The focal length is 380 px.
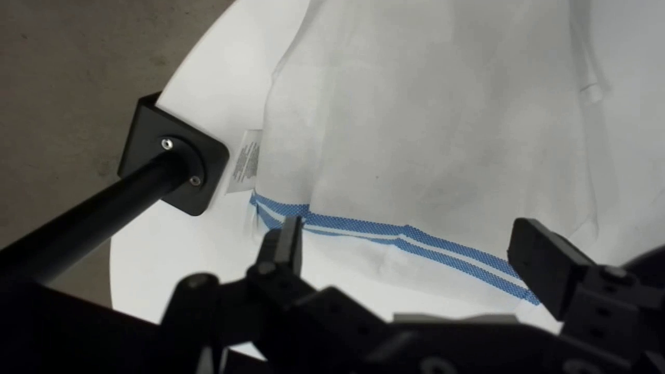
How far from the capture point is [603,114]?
0.838 feet

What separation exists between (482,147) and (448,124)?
0.099 ft

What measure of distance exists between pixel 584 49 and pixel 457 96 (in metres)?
0.084

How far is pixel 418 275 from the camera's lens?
0.311 metres

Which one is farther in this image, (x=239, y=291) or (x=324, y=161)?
(x=324, y=161)

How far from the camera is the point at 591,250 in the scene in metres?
0.294

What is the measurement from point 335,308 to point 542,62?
0.222 meters

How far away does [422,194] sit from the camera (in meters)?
0.275

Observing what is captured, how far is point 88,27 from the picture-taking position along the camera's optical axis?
1144 millimetres

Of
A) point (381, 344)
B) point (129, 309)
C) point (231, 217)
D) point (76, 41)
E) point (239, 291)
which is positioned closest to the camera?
point (381, 344)

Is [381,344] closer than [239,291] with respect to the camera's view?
Yes

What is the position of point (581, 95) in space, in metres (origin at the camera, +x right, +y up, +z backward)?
(0.165, 0.061, -0.253)

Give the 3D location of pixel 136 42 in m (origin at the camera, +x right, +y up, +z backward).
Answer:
(-0.585, 0.431, -1.140)

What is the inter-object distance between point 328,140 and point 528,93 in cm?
13.2

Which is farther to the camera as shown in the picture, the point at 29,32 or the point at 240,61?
the point at 29,32

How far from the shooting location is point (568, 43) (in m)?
0.230

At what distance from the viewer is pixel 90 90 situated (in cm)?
122.2

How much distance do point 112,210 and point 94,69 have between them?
118.3 cm

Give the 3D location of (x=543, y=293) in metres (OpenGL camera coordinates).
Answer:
(0.076, -0.038, -0.137)

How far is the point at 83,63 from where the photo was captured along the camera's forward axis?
3.906 ft

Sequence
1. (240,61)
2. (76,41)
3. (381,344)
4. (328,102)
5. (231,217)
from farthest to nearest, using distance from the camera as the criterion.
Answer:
(76,41) > (231,217) > (240,61) > (328,102) > (381,344)

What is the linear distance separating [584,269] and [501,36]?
0.161 meters

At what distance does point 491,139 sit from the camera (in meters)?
0.259
